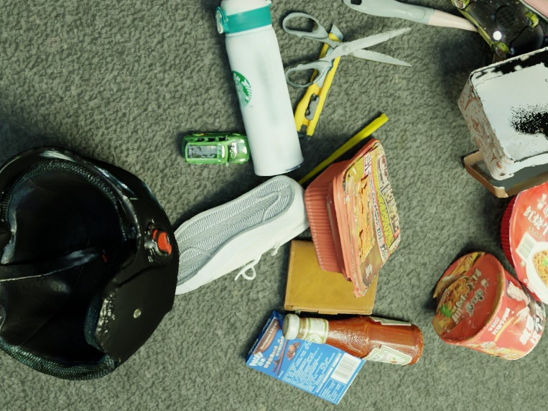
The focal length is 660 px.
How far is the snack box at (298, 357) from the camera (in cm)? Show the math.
Endpoints: (258, 335), (349, 387)
True span ≈ 15.3 cm
Span in the image = √((349 − 258)² + (387 − 335)²) = 105 px
Distance = focal length × true span / span in the image = 660 × 15.3 / 105 = 96.2 cm
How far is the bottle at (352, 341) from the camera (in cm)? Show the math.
Endpoints: (283, 323), (423, 346)
True span ≈ 20.3 cm
Span in the image = √((423 − 283)² + (346 − 323)²) = 142 px
Distance = focal length × true span / span in the image = 660 × 20.3 / 142 = 94.4 cm
